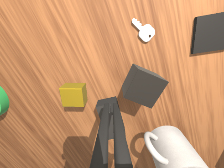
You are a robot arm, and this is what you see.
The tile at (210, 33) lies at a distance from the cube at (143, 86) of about 126 mm.
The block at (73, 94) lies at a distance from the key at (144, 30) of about 148 mm.
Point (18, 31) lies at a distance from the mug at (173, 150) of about 315 mm.
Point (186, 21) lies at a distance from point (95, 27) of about 135 mm.
